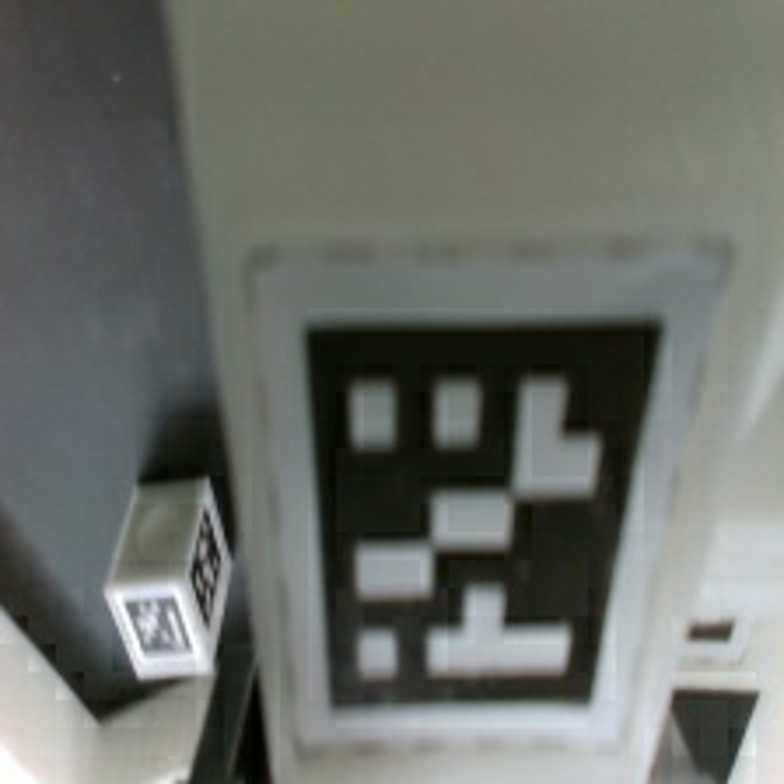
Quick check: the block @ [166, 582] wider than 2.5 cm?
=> Yes
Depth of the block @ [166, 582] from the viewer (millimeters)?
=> Approximately 198 mm
